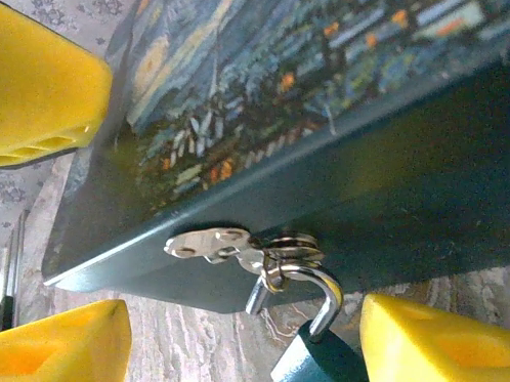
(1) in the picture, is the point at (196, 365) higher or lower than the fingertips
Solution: lower
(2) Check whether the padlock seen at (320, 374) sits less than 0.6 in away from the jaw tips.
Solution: no
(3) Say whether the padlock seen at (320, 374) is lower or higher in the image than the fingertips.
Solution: lower
